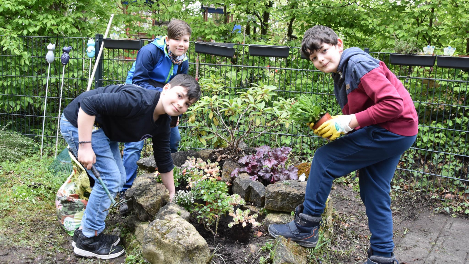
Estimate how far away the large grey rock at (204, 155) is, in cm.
374.8
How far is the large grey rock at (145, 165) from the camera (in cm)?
339.8
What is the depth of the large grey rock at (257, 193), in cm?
304.9
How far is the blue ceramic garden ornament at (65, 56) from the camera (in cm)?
426.6
